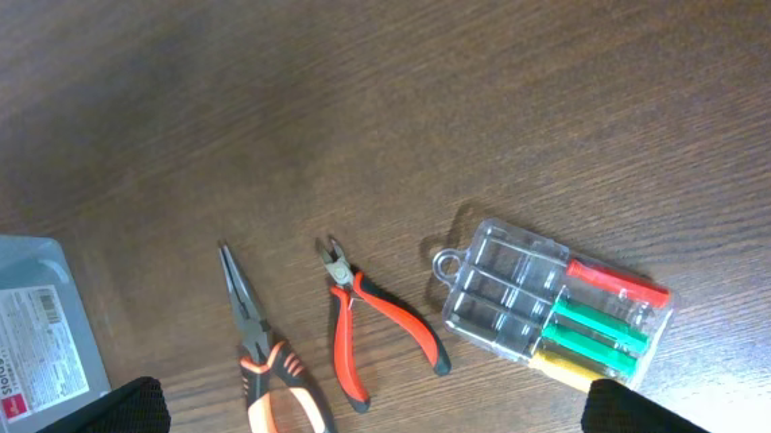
How wide is the container @ x=564, y=314, for grasping purposes? -> 70 mm
How long is the container @ x=564, y=314 in reality? -> 132 mm
